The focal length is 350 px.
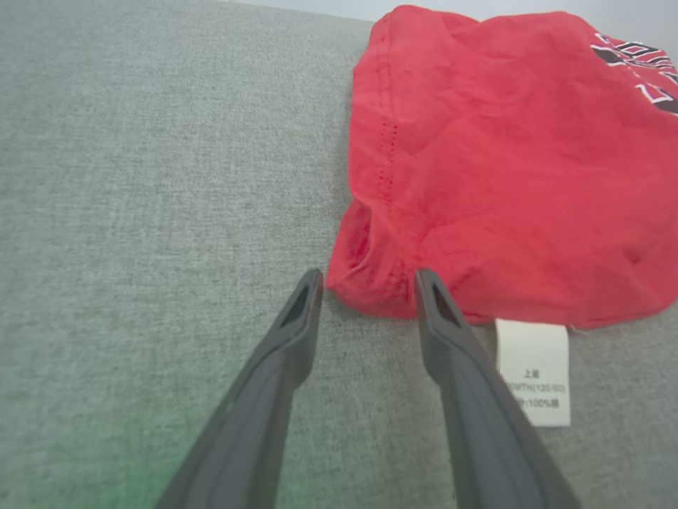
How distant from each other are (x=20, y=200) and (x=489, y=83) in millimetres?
211

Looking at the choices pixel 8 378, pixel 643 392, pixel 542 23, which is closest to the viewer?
pixel 8 378

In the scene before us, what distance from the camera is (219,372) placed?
0.096m

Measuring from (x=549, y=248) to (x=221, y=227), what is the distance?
127mm

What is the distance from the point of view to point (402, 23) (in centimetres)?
21.0

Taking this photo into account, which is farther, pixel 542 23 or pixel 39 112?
pixel 542 23

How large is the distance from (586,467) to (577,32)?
217 millimetres

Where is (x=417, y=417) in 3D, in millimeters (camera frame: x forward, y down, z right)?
(98, 48, 23)

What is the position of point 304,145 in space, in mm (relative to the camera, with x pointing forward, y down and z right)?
(154, -48, -15)

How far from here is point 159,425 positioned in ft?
0.287

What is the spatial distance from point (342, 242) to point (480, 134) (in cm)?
10.1

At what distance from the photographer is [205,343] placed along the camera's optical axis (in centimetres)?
10.0

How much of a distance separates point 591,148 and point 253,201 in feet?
0.535

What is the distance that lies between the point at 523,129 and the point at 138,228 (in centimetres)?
17.9

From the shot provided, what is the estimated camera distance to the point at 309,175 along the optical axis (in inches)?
5.65

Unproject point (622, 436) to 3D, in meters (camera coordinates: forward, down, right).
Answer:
(0.104, 0.062, 0.096)

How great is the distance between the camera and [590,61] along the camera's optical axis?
0.558ft

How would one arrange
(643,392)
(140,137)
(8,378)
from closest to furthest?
(8,378), (643,392), (140,137)

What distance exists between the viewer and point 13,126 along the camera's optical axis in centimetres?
13.7

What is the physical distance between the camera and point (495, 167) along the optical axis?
15.8 centimetres

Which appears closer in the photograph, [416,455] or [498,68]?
[416,455]

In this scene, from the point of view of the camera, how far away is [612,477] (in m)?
0.097

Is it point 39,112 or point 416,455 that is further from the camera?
point 39,112
